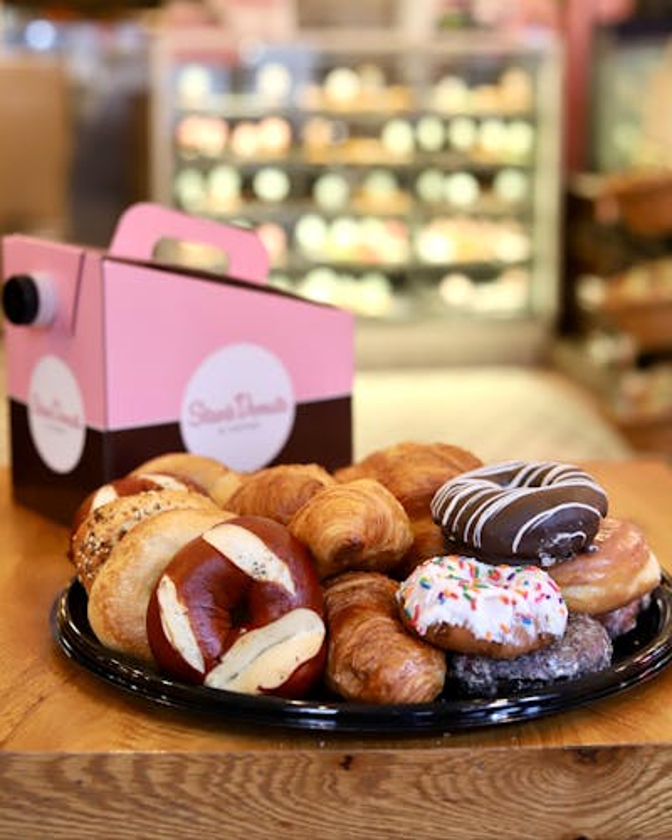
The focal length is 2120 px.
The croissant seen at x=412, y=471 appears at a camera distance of 1593 mm.
